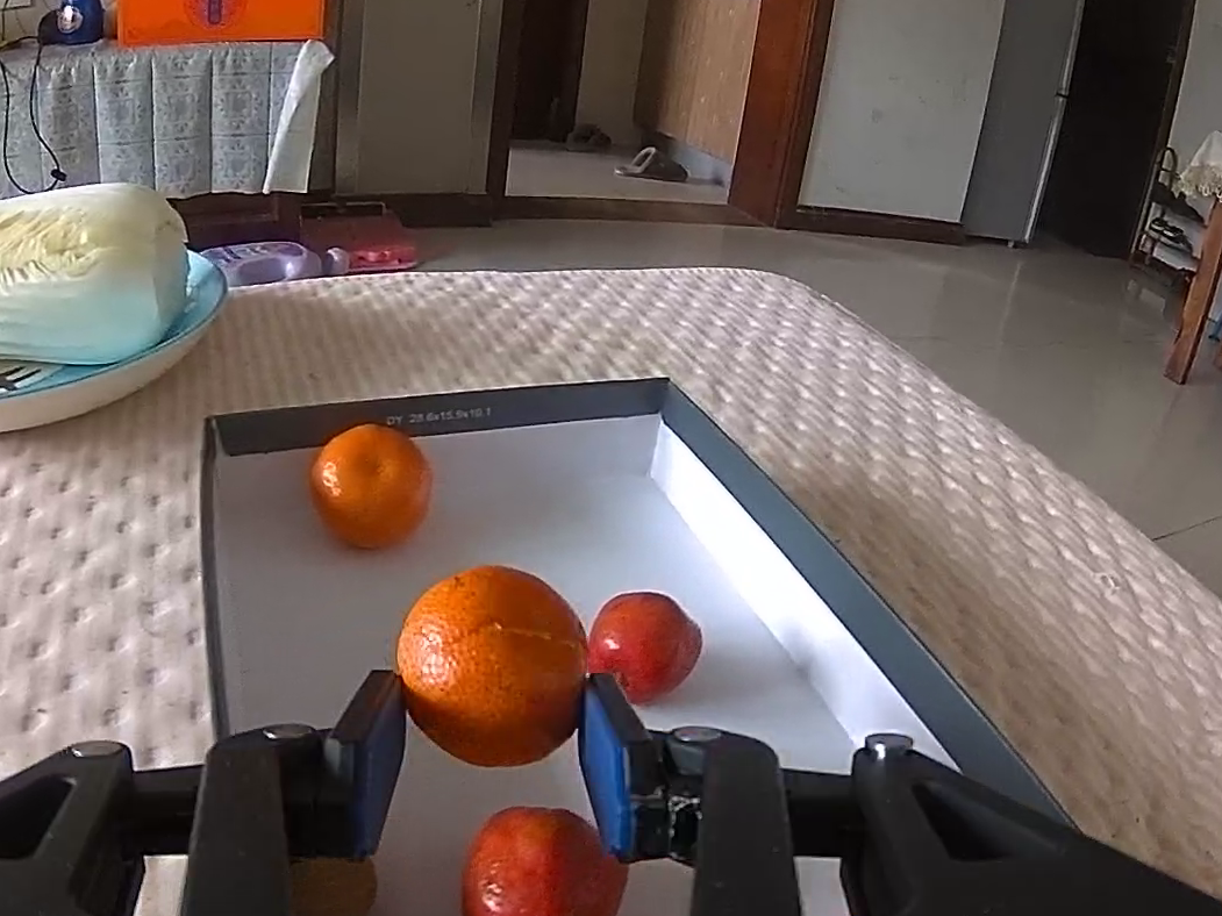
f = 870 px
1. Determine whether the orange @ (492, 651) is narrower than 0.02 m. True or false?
false
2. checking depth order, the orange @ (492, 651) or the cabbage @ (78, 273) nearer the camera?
orange
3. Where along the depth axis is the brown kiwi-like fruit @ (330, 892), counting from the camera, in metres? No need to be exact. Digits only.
0.17
